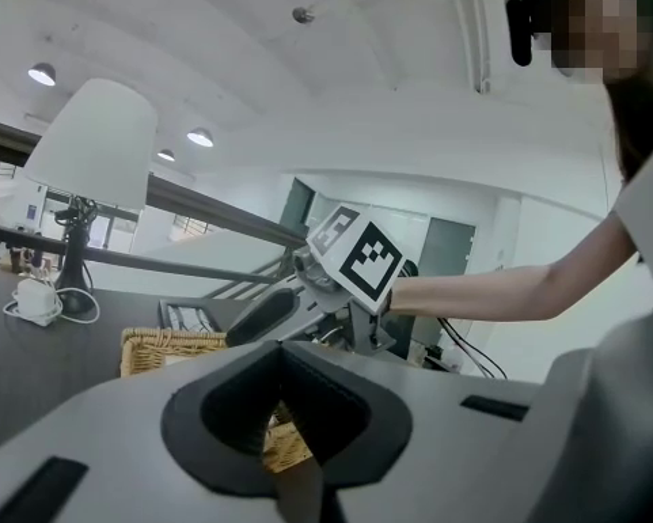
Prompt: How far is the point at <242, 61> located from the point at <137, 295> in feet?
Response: Just about 12.1 feet.

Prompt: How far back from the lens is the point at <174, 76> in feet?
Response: It's 7.1 feet away.

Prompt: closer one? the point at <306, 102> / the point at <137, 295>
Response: It's the point at <137, 295>.

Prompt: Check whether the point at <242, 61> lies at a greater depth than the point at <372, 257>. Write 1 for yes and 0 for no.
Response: 1

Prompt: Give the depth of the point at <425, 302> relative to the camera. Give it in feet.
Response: The depth is 0.8 feet.

